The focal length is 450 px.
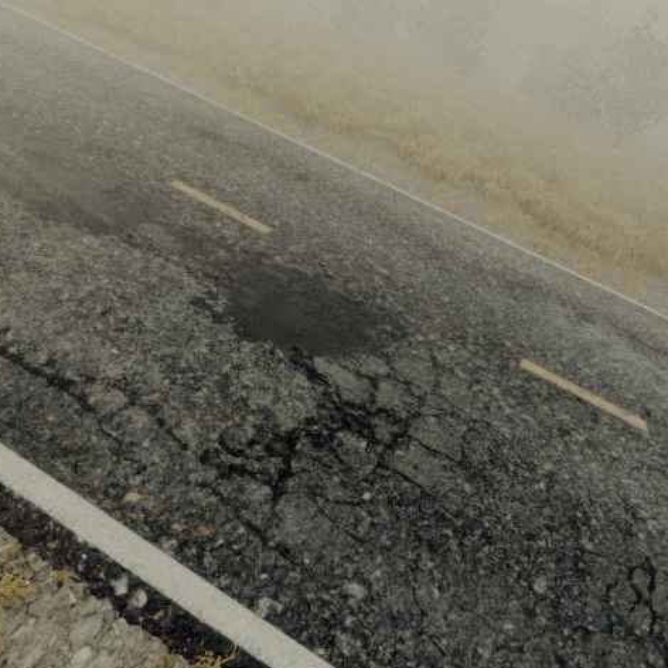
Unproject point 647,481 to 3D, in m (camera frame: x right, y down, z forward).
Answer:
(3.02, 1.42, 4.16)

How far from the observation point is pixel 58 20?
10.9 metres

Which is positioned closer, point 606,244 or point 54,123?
point 54,123

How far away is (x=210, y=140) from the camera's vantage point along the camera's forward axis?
7.59m

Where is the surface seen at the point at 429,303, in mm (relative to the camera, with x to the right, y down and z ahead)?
(1202, -386, 5521)

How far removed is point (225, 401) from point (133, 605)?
1.46 meters

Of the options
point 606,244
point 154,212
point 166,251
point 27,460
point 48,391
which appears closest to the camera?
point 27,460

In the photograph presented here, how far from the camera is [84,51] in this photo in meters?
9.43

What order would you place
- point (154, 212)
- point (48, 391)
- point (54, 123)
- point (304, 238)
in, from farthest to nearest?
point (54, 123) → point (304, 238) → point (154, 212) → point (48, 391)

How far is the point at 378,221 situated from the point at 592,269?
4.45 meters

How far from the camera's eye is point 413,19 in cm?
2424

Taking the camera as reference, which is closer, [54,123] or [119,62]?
[54,123]

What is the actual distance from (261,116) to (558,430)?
28.2 ft

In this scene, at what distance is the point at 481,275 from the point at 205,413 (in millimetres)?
4524

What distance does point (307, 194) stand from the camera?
700cm

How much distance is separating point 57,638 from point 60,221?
3889 mm

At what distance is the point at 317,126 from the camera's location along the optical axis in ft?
33.8

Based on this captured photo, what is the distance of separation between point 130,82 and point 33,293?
254 inches

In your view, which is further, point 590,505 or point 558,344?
point 558,344

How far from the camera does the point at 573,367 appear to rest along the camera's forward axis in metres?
5.28

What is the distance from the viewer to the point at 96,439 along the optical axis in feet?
11.0

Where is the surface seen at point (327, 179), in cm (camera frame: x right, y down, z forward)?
(-8, -270, 778)

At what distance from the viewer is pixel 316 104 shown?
11.1 m
